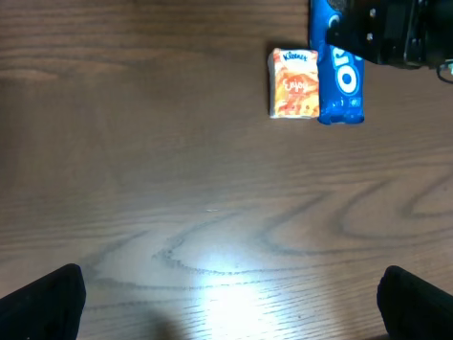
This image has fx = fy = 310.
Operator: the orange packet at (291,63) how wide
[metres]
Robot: 0.06
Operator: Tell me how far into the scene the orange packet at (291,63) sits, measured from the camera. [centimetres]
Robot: 34
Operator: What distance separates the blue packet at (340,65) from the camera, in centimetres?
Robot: 34
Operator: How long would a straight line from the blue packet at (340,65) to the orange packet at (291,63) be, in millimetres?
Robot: 55
